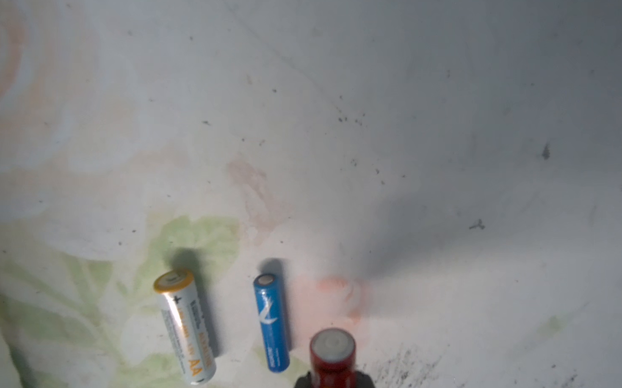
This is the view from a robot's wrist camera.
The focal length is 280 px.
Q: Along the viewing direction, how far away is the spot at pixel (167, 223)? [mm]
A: The depth at the spot at pixel (167, 223) is 113 millimetres.
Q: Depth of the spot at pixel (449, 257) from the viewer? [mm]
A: From the viewpoint of this photo, the spot at pixel (449, 257) is 112 millimetres away.
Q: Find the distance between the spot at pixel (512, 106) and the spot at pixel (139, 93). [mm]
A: distance from the spot at pixel (512, 106) to the spot at pixel (139, 93) is roughly 124 millimetres
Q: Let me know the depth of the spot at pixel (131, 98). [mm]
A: From where the picture was taken, the spot at pixel (131, 98) is about 101 millimetres away.
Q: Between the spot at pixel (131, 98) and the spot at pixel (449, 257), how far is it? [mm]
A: The direct distance between the spot at pixel (449, 257) and the spot at pixel (131, 98) works out to 128 millimetres.
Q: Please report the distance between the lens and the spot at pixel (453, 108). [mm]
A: From the look of it, the spot at pixel (453, 108) is 96 millimetres from the camera.
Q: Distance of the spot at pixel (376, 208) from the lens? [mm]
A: Looking through the camera, the spot at pixel (376, 208) is about 108 millimetres away.
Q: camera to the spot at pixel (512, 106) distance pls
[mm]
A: The estimated depth of the spot at pixel (512, 106) from the camera is 95 millimetres.
